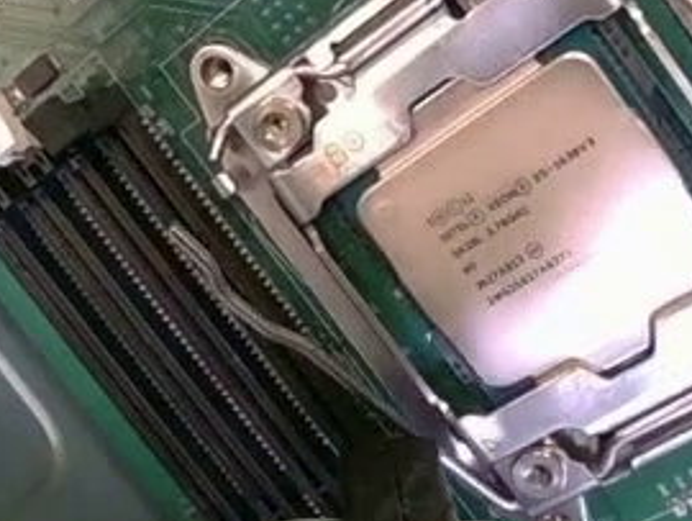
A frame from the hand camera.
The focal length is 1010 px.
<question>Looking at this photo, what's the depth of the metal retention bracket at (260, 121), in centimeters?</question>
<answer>Somewhere near 15.7cm.</answer>
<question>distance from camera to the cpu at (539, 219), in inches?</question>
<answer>5.9in, roughly.</answer>
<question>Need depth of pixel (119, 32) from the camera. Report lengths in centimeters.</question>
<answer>Its depth is about 16.4cm.</answer>
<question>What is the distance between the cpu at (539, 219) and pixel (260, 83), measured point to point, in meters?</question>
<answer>It comes to 0.048m.</answer>
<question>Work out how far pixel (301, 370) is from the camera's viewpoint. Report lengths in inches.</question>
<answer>About 6.9in.</answer>
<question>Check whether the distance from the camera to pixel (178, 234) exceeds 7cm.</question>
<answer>Yes</answer>
